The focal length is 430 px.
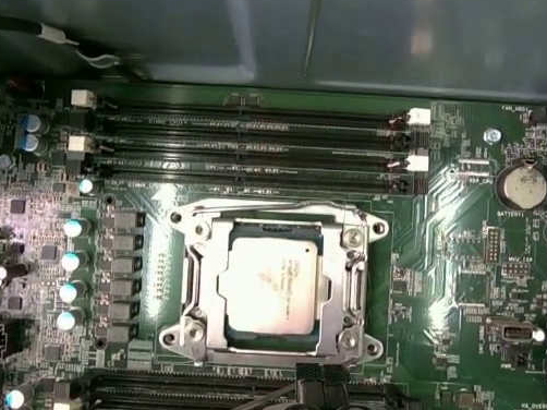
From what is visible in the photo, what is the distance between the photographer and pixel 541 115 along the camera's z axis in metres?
0.193

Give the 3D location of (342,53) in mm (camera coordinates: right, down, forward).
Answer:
(26, -57, 161)

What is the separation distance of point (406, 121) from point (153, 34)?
111 mm

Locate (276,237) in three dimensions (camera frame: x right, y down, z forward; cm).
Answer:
(0.1, 1.4, 19.4)

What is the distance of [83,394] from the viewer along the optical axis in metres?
0.187

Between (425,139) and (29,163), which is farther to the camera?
(29,163)

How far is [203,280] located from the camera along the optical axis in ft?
0.641

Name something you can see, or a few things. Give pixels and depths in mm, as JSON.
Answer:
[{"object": "thin metal cpu cover", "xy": [274, 233], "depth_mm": 197}, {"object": "green motherboard", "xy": [463, 280], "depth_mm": 198}]

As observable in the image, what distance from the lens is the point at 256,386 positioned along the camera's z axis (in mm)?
197

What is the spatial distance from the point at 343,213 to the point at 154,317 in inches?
3.94

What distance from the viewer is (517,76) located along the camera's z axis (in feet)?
0.568

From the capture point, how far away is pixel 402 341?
198 mm

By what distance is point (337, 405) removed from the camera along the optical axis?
0.117 meters

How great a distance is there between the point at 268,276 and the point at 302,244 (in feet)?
0.067

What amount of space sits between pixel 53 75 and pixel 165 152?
65mm

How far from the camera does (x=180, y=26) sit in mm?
154
